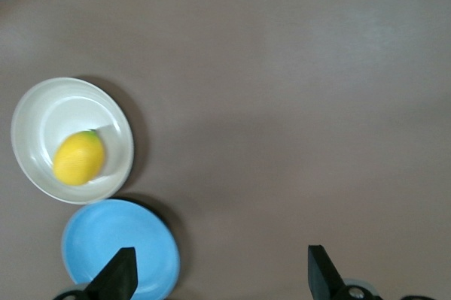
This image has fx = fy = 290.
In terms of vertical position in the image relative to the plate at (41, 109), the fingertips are further down.
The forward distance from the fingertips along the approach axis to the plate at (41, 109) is 29.7 centimeters.
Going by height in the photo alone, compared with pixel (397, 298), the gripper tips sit higher.
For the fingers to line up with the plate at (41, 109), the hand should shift 29.7 centimeters left.
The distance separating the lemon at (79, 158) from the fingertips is 33.9 centimeters.
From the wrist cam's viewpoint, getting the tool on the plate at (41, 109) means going up.
